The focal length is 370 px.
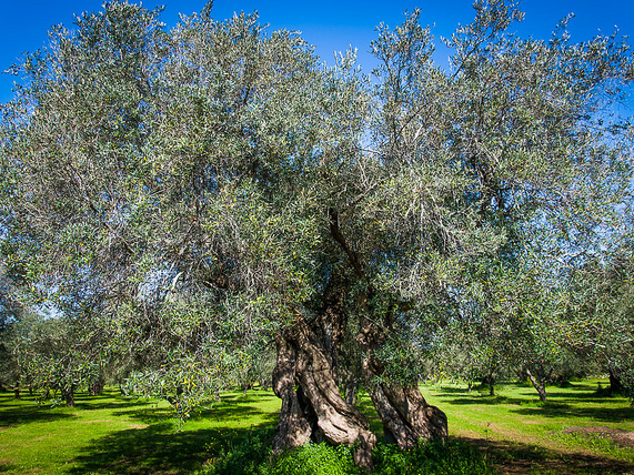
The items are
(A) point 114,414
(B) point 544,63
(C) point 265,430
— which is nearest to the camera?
(B) point 544,63

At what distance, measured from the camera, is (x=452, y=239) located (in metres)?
10.3

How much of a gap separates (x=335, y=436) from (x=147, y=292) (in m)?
7.77

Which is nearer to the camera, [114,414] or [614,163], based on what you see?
[614,163]

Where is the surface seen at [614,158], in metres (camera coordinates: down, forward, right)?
(-2.49, 11.68, 9.34)

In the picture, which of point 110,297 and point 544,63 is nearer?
point 110,297

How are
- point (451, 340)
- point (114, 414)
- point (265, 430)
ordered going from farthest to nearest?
point (114, 414)
point (265, 430)
point (451, 340)

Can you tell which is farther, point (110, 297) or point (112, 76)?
point (112, 76)

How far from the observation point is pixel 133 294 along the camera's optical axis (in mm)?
10069

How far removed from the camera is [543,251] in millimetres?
10421

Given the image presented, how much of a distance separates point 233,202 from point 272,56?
7.60 meters

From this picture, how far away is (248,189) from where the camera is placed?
1048 cm

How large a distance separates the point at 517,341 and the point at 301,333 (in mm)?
7162

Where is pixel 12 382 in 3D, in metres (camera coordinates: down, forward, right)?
(20.65, 53.11, -43.33)

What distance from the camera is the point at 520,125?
12.1 meters

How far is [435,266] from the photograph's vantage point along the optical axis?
9629 millimetres

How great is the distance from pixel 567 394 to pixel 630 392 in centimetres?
4882

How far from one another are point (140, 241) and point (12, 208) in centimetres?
399

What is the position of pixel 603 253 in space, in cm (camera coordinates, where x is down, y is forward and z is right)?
(46, 1058, 814)

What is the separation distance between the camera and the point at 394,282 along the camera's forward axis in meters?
10.1

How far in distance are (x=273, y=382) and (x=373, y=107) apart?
1065cm

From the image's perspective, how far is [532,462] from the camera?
14768 mm

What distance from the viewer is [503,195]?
1181 centimetres
